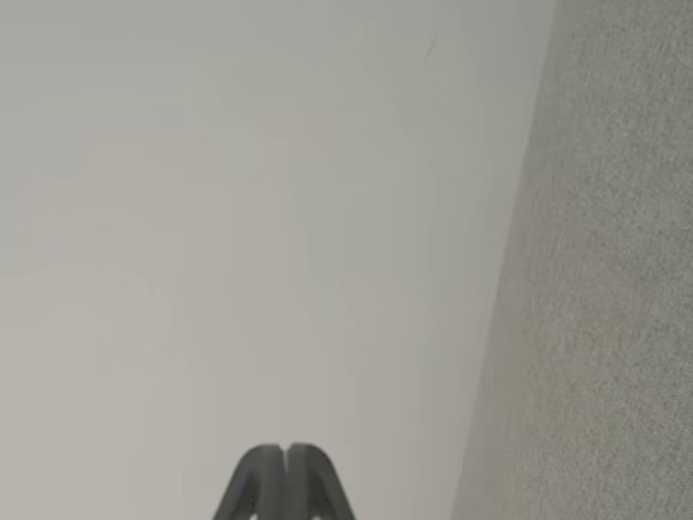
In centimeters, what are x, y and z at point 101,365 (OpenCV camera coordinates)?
(-18.6, 8.0, 55.4)

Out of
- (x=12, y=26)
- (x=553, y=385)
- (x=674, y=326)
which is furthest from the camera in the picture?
(x=12, y=26)

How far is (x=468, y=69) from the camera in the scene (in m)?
0.54

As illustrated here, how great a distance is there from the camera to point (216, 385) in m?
0.58

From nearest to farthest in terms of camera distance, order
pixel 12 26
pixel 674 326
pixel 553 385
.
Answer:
pixel 674 326
pixel 553 385
pixel 12 26

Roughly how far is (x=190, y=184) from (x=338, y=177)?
0.10 m

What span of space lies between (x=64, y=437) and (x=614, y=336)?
447mm

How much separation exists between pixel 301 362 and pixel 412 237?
0.13 m

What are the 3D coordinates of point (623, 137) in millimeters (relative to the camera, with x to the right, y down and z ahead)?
(96, -42, 277)

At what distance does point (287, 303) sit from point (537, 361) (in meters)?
0.25

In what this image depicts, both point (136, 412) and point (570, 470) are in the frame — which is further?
point (136, 412)

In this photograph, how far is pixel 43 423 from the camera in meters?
0.56

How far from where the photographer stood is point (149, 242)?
1.746ft

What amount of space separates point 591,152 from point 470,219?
26.9 cm

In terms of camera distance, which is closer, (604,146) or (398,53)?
(604,146)

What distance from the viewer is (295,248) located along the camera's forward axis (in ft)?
1.81

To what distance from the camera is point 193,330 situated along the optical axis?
1.830 feet

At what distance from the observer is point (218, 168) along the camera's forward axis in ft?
1.73

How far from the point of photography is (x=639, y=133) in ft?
0.87

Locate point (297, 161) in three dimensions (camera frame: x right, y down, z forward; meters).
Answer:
(-0.035, -0.068, 0.535)

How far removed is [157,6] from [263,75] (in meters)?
0.08

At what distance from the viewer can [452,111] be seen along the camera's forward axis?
547 millimetres

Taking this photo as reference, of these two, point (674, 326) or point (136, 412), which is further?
point (136, 412)
